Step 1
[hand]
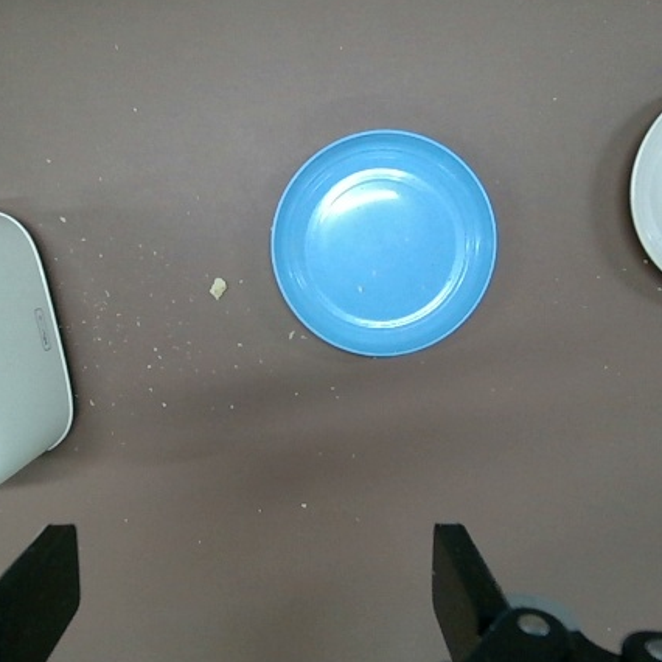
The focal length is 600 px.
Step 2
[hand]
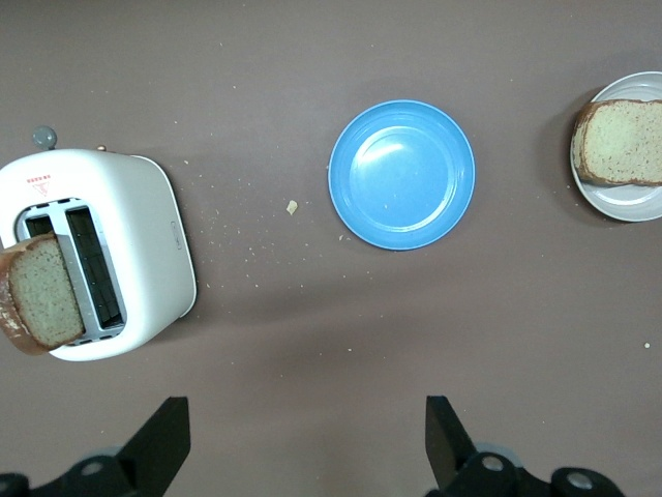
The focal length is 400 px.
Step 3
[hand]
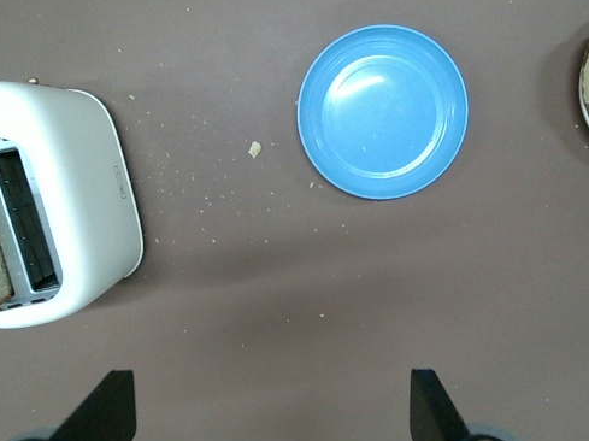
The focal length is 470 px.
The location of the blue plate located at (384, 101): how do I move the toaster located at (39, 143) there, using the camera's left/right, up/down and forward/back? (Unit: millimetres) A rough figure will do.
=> right by 325 mm, up by 68 mm, forward by 151 mm
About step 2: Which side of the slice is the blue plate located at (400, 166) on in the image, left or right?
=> right
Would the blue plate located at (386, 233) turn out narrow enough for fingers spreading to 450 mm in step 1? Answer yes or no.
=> yes
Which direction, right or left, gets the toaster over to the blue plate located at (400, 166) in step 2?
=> right
